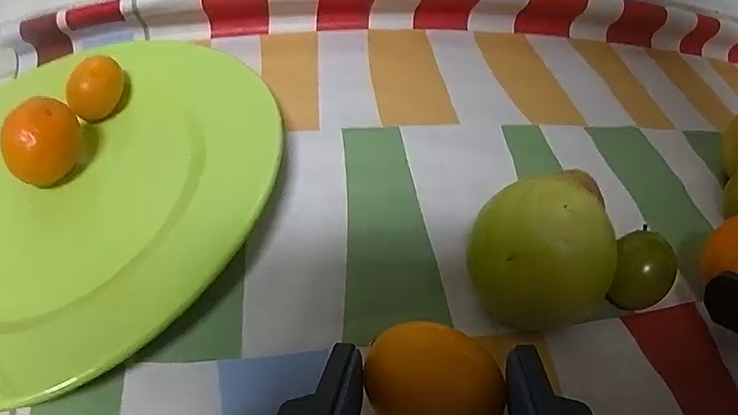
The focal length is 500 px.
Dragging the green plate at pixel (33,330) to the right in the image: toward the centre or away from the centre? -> toward the centre
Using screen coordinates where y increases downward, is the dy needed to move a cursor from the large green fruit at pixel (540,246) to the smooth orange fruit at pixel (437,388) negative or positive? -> positive
